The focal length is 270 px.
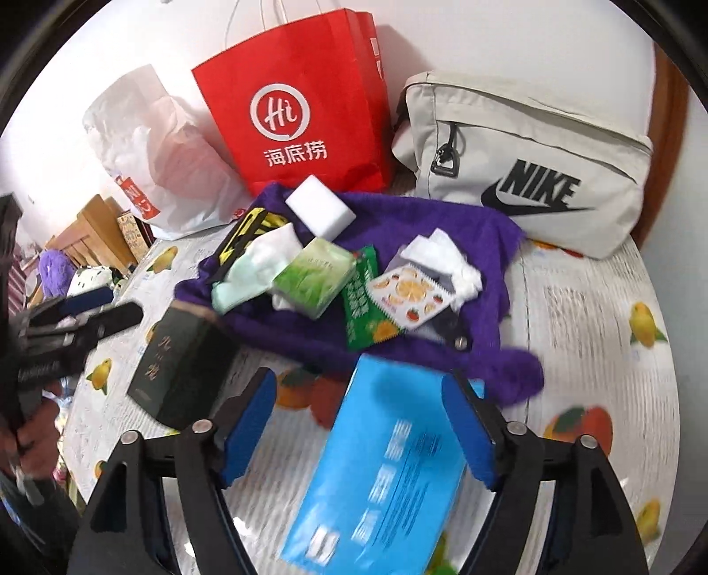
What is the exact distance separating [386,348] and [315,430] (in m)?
0.09

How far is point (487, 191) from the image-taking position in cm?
26.2

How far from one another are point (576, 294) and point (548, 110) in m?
0.20

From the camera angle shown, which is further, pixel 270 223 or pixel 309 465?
pixel 270 223

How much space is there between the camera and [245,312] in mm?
260

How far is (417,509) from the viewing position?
0.384 feet

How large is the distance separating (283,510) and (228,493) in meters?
0.06

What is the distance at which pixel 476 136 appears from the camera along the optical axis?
233 mm

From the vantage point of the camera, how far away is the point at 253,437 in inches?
3.25

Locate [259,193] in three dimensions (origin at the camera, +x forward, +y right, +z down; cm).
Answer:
(37.7, -15.4, -16.5)

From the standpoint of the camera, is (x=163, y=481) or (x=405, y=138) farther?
(x=405, y=138)

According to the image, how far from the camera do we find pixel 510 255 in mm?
258

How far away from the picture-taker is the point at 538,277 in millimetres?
255

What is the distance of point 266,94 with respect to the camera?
252 mm

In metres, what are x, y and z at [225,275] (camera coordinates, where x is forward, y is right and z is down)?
(0.267, -0.145, -0.028)

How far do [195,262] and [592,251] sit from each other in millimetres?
574

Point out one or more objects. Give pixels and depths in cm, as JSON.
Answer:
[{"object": "grey Nike bag", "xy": [522, 164], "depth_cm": 22.3}, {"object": "red paper bag", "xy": [297, 106], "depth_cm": 26.6}, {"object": "purple towel", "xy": [398, 217], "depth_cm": 32.1}, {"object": "green sachet", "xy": [365, 310], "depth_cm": 25.5}, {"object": "knotted white tissue", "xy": [447, 257], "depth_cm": 25.8}, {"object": "blue box", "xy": [385, 465], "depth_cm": 13.6}]

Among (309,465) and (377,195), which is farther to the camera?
(377,195)
